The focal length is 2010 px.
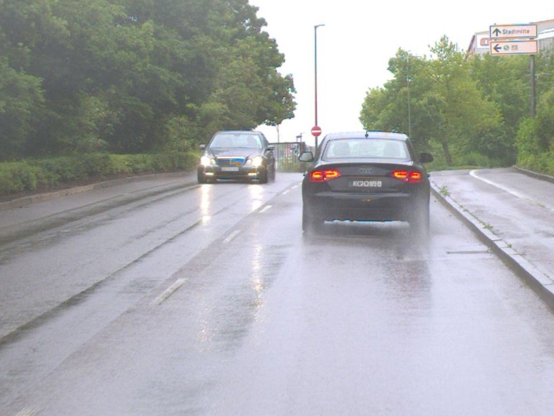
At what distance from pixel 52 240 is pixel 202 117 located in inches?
1943

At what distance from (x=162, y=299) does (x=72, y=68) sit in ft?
96.3

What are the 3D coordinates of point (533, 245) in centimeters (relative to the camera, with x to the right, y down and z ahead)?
(294, 43, 2295)

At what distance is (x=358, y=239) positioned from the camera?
2614cm

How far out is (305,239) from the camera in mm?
26521

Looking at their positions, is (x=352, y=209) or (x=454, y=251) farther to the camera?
(x=352, y=209)

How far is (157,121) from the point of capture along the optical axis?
64765 millimetres

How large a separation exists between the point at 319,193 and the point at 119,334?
41.9ft

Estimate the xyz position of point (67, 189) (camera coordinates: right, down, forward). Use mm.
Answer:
(-4004, -347, 38673)

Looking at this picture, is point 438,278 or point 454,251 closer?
point 454,251

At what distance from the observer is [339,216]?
26.5 m

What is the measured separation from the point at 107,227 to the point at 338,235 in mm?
3604

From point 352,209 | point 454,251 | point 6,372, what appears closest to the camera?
point 6,372

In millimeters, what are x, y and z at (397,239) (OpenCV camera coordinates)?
(1575, 401, 26231)

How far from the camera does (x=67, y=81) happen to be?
49.3 meters

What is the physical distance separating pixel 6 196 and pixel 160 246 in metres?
11.2

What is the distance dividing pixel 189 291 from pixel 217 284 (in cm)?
78

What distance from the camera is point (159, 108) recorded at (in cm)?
5934

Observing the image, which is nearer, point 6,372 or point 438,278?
point 6,372

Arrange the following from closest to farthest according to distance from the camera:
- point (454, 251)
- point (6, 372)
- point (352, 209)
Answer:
point (6, 372) < point (454, 251) < point (352, 209)

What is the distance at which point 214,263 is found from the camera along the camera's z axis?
21.4m

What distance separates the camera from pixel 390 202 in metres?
26.5

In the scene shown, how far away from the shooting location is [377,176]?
2643cm
